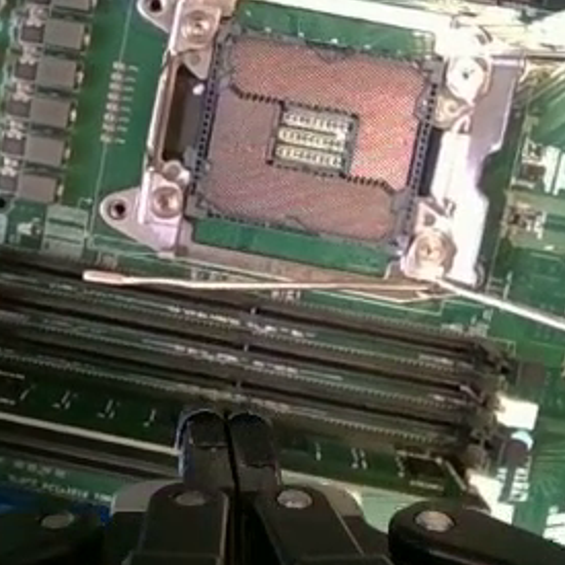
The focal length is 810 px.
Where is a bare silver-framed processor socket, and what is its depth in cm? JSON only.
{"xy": [311, 130], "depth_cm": 21.4}
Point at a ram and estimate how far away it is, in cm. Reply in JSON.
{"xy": [103, 407], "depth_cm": 20.7}
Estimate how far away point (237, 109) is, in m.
0.213
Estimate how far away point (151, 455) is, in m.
0.218
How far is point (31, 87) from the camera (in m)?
0.218
